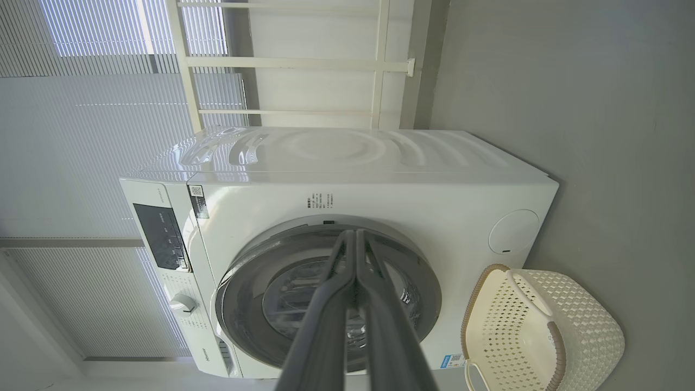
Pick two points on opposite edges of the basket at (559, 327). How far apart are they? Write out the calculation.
Actual span ~ 30.2 cm
Edges: (461, 327), (619, 327)
Span in pixels = 619 - 461 = 158 px
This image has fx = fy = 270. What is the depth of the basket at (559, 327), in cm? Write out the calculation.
Depth = focal length * actual span / span in pixels = 270 * 30.2 / 158 = 51.6 cm
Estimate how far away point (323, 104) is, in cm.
121.2
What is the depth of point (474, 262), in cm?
57.1
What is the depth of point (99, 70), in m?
1.15
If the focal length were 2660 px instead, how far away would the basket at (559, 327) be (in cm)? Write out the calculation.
Depth = focal length * actual span / span in pixels = 2660 * 30.2 / 158 = 508.4 cm
